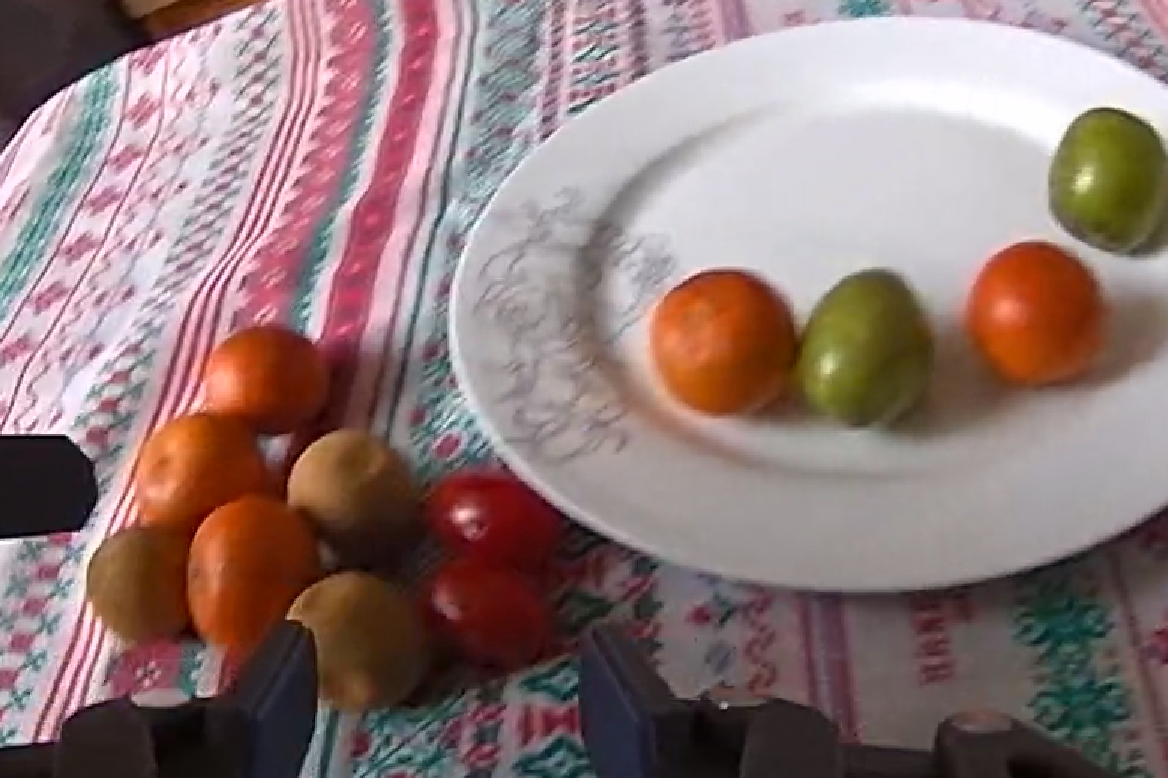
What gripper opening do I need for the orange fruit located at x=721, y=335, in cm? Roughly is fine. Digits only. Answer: 3
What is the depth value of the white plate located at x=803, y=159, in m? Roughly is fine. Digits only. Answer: 0.29
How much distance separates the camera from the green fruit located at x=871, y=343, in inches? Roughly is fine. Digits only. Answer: 8
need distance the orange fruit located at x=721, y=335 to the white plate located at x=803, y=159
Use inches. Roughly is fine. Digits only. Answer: 4
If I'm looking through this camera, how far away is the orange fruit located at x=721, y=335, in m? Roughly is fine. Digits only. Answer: 0.22
